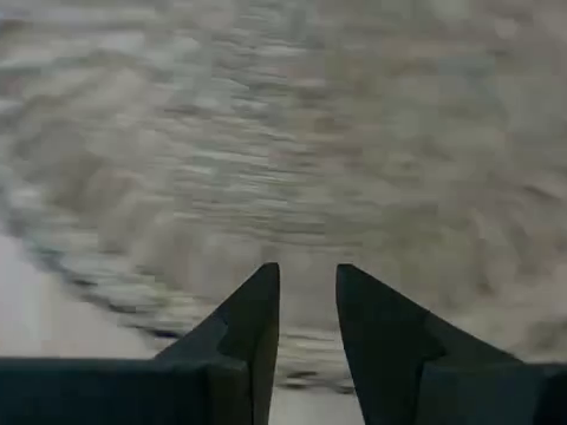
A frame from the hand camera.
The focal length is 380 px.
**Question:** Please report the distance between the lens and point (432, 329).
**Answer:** Close to 69 millimeters.

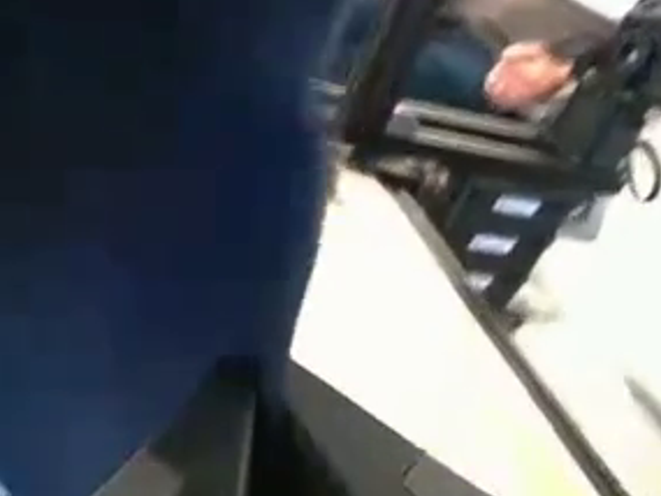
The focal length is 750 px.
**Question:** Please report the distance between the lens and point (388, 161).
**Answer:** Close to 628 millimeters.

